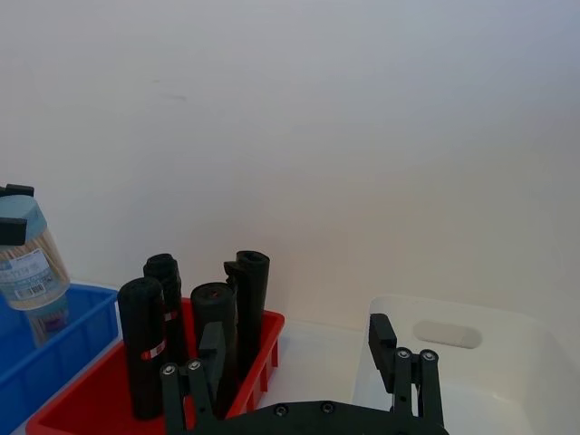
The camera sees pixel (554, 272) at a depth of 46.0 centimetres.
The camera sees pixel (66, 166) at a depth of 63.5 centimetres.
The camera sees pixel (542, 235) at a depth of 44.8 centimetres.
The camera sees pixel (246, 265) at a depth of 42.2 centimetres.
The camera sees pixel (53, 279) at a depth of 29.1 centimetres.
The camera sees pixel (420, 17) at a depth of 41.0 centimetres.
